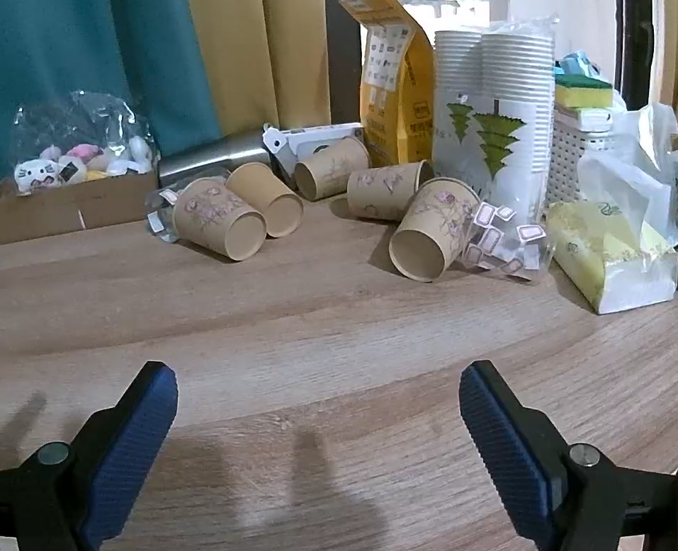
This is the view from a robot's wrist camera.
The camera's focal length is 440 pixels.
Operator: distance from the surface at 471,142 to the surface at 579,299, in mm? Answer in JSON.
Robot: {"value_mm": 179}
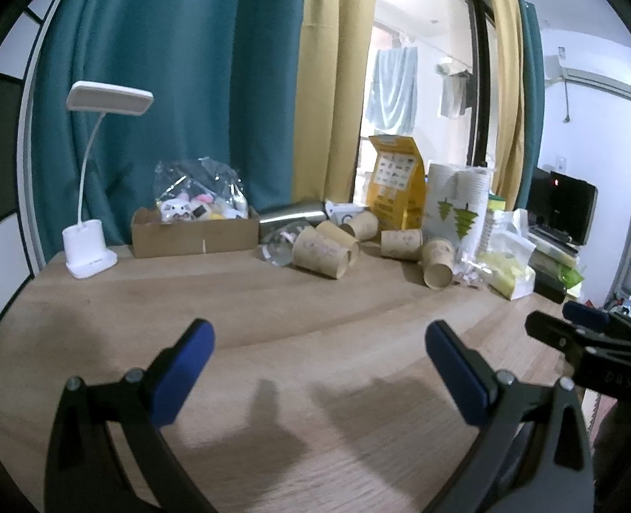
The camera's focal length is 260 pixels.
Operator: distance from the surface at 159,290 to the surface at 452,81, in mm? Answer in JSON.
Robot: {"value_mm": 2171}
